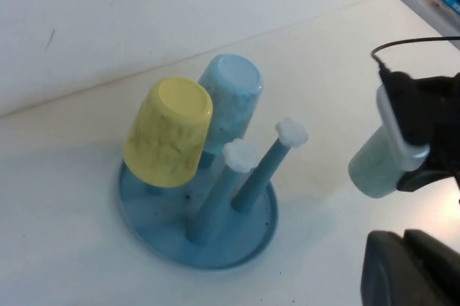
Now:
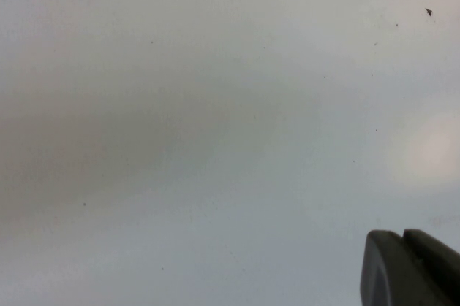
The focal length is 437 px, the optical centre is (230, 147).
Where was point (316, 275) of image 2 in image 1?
out of view
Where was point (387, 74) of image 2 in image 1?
out of view
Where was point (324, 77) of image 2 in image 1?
out of view
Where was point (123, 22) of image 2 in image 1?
out of view
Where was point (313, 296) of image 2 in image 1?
out of view
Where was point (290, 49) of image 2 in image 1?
out of view
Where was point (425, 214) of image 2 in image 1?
out of view
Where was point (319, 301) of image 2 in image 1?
out of view
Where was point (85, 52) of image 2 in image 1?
out of view
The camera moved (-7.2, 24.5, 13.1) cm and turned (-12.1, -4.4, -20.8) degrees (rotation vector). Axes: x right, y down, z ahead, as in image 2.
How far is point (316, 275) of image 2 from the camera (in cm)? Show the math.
In image 1: out of view, so can't triangulate
Estimated depth ≈ 23.8 cm
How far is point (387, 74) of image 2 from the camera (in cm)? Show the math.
In image 1: out of view, so can't triangulate
Estimated depth ≈ 30.9 cm
